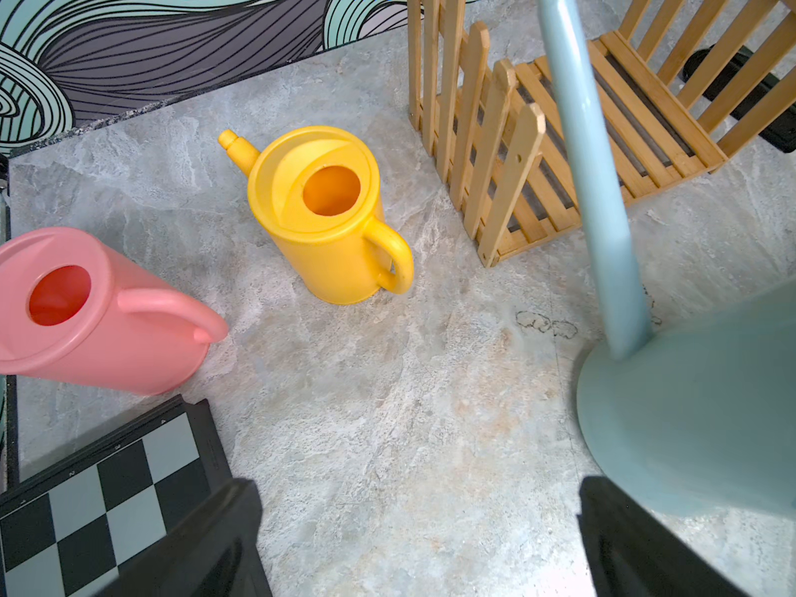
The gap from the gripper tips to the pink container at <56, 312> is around 29 centimeters.
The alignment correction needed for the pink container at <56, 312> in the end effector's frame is 25 centimeters to the left and 2 centimeters down.
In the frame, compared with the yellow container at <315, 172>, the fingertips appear lower.
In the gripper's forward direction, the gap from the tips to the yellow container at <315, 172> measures 19 centimeters.
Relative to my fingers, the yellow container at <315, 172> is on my left.
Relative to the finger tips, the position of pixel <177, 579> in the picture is lower.
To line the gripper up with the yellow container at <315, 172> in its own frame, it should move 7 centimeters to the left and 6 centimeters up.
